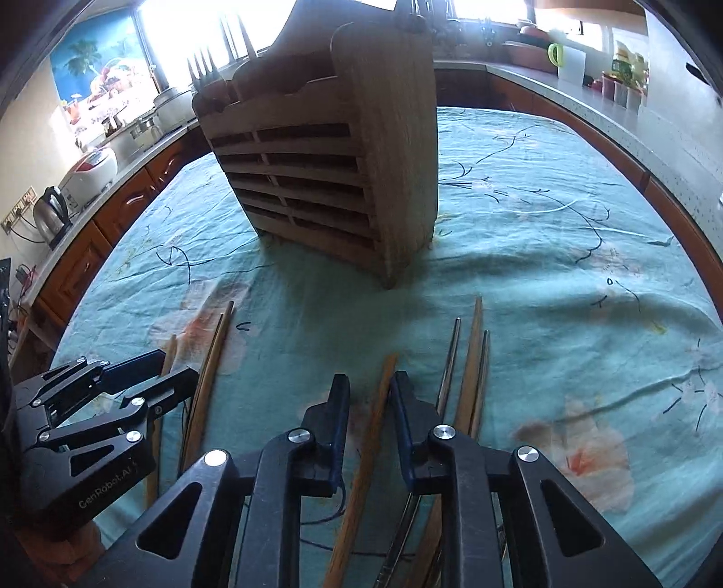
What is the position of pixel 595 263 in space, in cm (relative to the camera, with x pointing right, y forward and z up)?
(15.8, 14.3, 3.3)

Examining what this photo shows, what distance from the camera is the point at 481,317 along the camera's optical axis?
0.139 meters

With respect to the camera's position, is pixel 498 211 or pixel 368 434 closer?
pixel 368 434

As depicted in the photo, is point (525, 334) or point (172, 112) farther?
point (172, 112)

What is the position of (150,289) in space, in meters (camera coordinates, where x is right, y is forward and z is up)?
(-0.216, 0.215, 0.021)

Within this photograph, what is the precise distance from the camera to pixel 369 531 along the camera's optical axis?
3.50 inches

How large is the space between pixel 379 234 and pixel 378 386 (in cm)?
7.4

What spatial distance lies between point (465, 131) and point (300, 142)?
29.1 cm

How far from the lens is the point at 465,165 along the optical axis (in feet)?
0.778

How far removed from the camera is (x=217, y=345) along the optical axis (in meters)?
0.157

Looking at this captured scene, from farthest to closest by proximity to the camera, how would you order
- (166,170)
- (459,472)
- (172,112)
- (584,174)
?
1. (172,112)
2. (166,170)
3. (584,174)
4. (459,472)

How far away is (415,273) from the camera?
0.544 ft

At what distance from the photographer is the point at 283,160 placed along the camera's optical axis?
0.425 ft

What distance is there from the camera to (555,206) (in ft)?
0.601

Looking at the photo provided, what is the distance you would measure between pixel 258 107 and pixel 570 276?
203 millimetres

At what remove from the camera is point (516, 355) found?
123mm

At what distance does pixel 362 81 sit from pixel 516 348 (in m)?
0.137

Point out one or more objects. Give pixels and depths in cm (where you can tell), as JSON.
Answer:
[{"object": "worktop", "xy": [587, 104]}, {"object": "wooden holder", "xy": [324, 181], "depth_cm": 12.6}]
